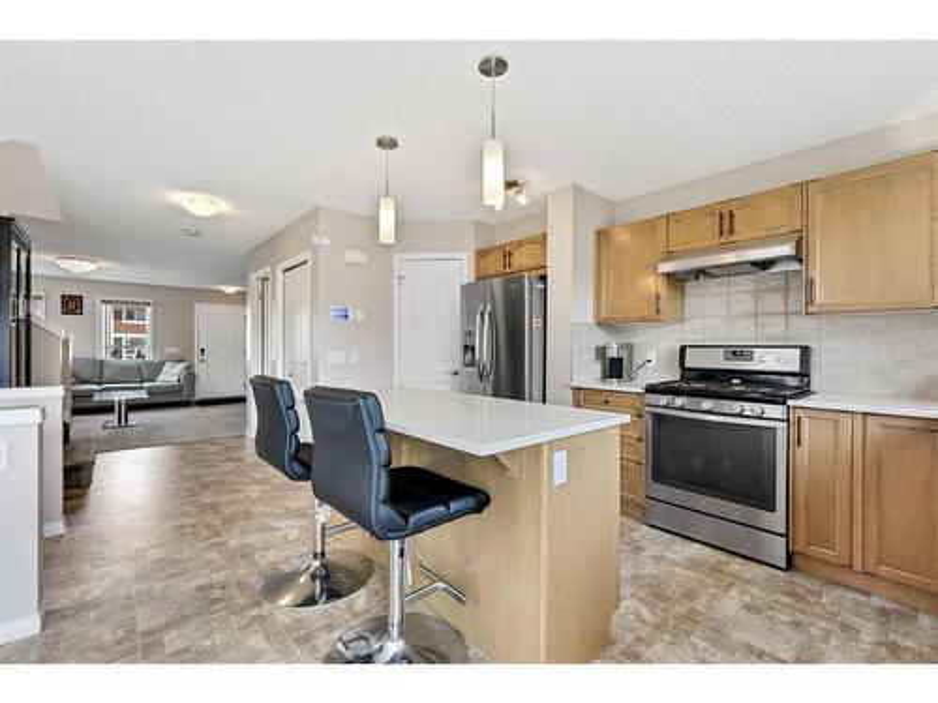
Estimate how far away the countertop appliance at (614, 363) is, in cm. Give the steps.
Endpoints: (614, 341), (614, 381)
Real size ≈ 33.4 cm
Size in the image = 381 - 341 = 40 px
Focal length ≈ 430 px
Depth = focal length · real size / size in the image = 430 · 33.4 / 40 = 359.1 cm
